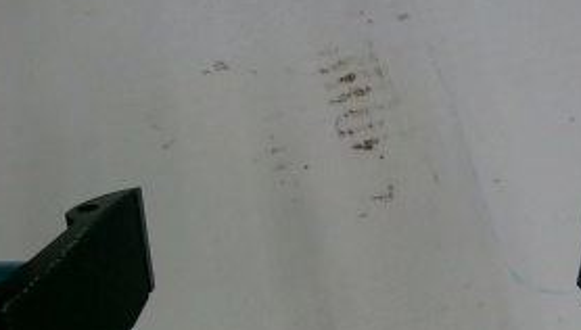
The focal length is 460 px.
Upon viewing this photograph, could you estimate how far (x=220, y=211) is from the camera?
0.27m

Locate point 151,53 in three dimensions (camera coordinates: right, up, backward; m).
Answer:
(-0.086, 0.070, -0.289)

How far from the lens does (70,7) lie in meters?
0.29

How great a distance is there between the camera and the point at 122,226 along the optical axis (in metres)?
0.09

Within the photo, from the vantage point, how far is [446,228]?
0.881 ft

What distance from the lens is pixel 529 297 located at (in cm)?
26.0

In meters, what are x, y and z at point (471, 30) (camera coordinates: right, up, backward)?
(0.123, 0.092, -0.304)

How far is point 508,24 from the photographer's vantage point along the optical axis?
12.07 inches

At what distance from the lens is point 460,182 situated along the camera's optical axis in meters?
0.28

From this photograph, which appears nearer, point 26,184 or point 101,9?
point 26,184

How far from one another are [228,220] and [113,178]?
0.232ft

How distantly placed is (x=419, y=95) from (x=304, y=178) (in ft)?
0.31

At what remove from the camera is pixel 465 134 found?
0.28 meters

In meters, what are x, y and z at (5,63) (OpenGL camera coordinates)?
(-0.171, 0.061, -0.283)

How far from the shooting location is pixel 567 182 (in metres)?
0.28

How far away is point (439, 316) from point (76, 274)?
22.8 cm

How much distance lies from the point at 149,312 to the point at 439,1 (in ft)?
0.89

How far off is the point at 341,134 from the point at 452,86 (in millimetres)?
82

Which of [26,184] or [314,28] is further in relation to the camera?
[314,28]

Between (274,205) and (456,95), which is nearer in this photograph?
(274,205)
